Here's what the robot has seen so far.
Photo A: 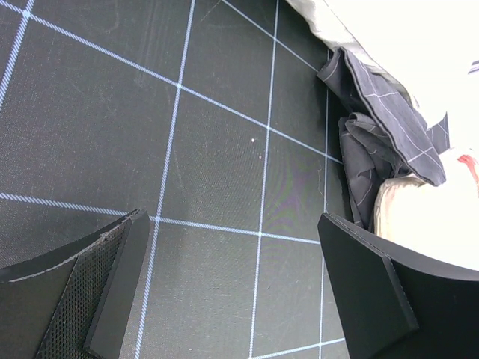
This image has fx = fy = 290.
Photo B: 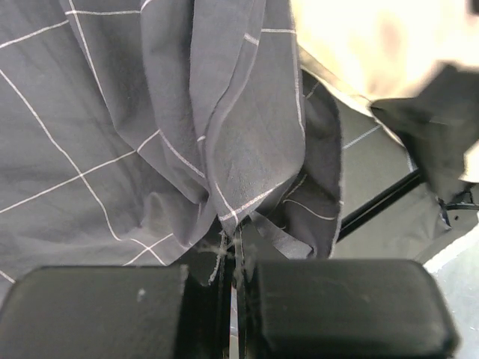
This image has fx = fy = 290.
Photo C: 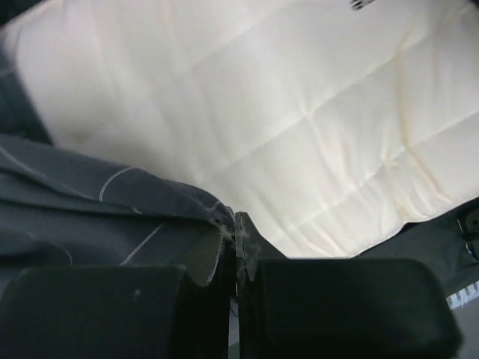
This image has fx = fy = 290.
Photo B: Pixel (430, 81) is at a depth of 10.6 cm.
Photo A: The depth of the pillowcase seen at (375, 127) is 32.6 cm.
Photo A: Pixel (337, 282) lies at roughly 12.2 cm from the camera.
